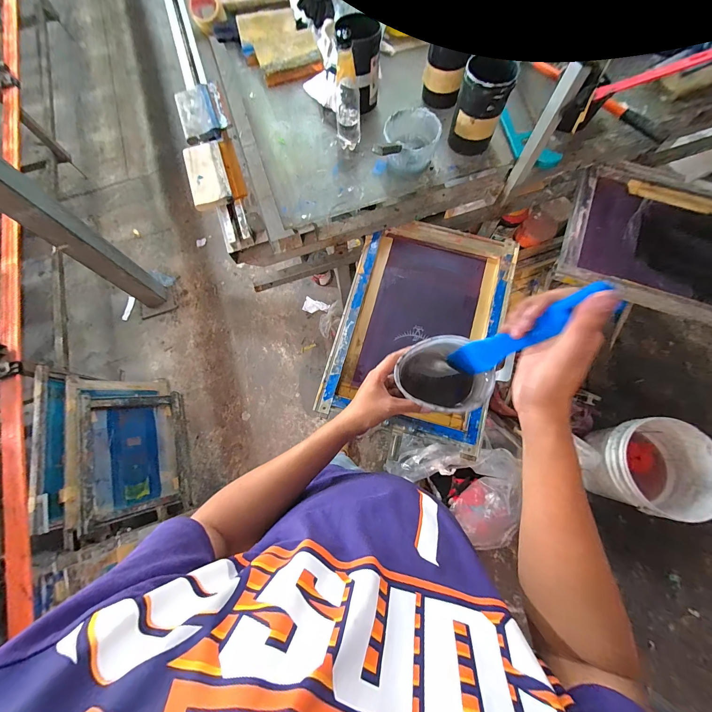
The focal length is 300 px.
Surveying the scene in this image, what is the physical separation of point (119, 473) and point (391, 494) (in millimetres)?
1255

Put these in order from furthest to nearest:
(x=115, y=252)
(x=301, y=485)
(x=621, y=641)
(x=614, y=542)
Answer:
(x=115, y=252) → (x=614, y=542) → (x=301, y=485) → (x=621, y=641)

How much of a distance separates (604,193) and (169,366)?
5.730ft

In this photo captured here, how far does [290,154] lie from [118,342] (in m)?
1.33

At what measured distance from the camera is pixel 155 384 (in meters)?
1.36

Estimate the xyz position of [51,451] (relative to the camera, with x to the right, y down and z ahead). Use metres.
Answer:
(-1.042, 0.327, 1.036)

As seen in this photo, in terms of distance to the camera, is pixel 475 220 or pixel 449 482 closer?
pixel 475 220

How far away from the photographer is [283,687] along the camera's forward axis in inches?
6.32

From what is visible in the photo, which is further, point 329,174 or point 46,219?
point 46,219

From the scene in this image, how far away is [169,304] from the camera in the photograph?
5.006 ft

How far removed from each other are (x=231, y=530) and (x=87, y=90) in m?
2.56

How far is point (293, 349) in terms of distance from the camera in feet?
4.87

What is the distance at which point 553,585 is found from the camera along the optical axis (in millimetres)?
283

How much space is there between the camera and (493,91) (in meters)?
0.61

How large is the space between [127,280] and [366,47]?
1.29 meters

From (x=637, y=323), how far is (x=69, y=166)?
9.350 feet

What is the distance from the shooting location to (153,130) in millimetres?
1727

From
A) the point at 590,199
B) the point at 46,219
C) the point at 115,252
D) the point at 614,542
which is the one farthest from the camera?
the point at 115,252

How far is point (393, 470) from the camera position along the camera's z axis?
1.21m

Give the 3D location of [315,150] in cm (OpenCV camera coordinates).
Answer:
(-10.1, -51.4, 75.6)

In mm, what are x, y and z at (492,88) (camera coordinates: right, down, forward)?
(272, -533, 603)

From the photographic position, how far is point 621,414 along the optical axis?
1.36m
